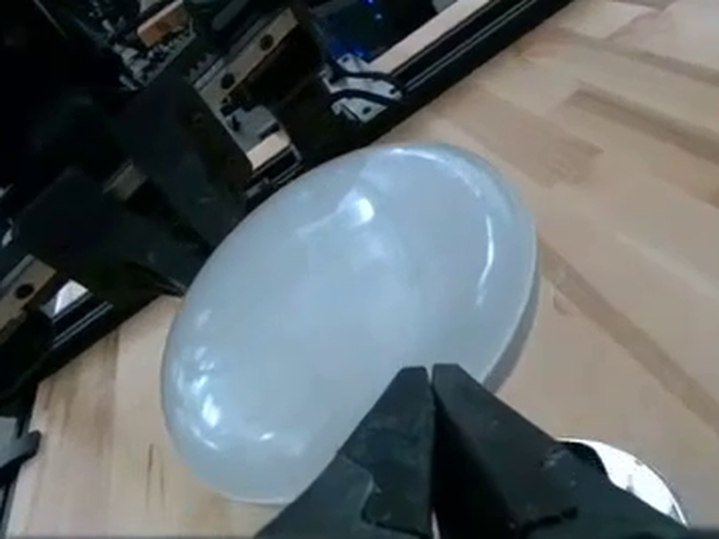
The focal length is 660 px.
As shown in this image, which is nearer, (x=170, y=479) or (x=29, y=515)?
(x=170, y=479)

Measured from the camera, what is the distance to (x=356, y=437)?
0.252 ft

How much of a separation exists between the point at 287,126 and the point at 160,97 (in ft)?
1.327

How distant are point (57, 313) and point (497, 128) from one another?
463 mm

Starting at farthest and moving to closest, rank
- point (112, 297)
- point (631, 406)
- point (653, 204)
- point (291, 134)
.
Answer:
point (291, 134), point (653, 204), point (631, 406), point (112, 297)

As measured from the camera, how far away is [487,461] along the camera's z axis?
71 mm

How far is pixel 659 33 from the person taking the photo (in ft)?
1.570

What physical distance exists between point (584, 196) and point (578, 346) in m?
0.116

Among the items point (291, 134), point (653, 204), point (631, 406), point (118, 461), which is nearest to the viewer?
point (631, 406)

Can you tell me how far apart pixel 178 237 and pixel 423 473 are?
15.0 cm

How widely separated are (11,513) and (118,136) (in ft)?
1.296

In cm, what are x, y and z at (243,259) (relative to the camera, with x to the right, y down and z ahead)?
(-3.0, -0.3, 17.1)

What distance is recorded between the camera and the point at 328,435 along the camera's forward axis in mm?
121

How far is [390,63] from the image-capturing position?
2.280ft

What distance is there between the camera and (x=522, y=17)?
597 mm

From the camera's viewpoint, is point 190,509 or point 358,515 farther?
point 190,509

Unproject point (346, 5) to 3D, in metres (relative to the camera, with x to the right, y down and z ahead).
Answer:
(-0.047, -0.977, 2.462)

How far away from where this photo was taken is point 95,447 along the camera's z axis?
485 mm

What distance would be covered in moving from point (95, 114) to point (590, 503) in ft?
0.628

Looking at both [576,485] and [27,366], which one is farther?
[27,366]

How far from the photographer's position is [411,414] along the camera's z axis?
8.2 cm

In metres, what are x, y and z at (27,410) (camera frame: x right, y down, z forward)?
(-0.296, 0.126, 0.589)

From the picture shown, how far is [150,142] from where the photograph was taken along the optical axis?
20.4 cm
